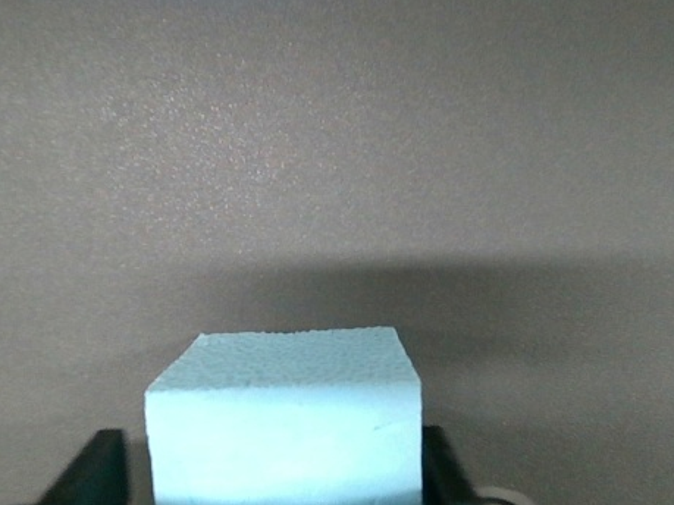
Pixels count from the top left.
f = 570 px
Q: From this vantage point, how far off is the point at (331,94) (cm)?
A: 16.4 centimeters.
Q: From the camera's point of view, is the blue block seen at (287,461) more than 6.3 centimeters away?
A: Yes.
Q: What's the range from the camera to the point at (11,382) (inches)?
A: 6.5 inches.
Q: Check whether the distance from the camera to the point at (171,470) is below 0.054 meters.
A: No.
